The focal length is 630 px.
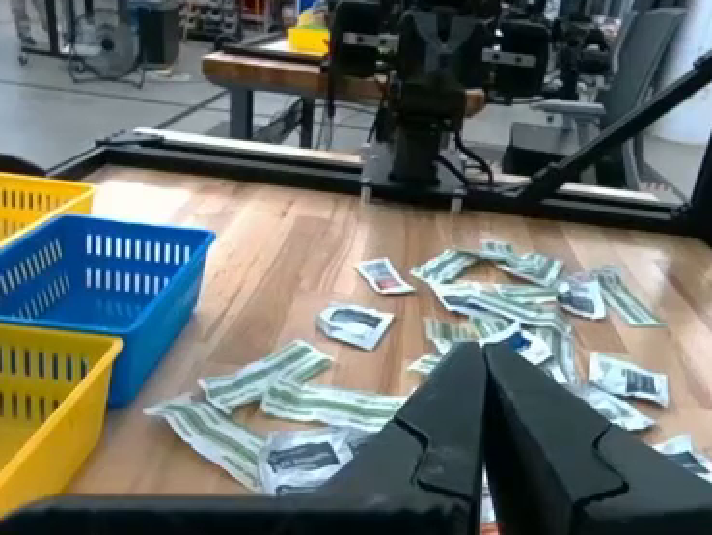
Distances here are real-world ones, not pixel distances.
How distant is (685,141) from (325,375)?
3300 millimetres

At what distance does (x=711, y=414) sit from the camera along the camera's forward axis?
1.303 ft

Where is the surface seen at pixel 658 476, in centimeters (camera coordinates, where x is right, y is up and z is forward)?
(3.0, -2.1, 5.9)

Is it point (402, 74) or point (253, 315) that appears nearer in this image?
point (253, 315)

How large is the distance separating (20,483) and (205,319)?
220 mm

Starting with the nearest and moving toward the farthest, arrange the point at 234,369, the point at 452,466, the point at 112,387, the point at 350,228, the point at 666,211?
the point at 452,466 < the point at 112,387 < the point at 234,369 < the point at 350,228 < the point at 666,211

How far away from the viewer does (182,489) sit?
31.4 centimetres

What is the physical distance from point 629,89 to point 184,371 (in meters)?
2.12

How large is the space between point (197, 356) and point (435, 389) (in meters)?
0.36

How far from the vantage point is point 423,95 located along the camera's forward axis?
2.247 feet

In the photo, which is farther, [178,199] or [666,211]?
[666,211]

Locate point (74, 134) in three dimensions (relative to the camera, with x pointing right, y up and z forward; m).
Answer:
(-1.490, 0.710, 3.511)

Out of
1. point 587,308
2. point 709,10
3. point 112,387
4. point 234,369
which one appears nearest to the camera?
point 112,387

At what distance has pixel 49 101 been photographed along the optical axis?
404.4cm

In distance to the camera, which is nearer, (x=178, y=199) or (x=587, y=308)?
(x=587, y=308)

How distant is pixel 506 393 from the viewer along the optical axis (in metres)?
0.08

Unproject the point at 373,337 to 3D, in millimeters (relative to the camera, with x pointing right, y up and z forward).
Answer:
(14, -51, 461)

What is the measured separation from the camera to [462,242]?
25.38 inches

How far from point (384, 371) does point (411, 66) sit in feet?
0.89

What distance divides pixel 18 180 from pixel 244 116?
4.249 ft

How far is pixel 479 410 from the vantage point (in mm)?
79

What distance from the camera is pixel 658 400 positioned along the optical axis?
1.324 feet

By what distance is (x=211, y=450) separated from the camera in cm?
33.7
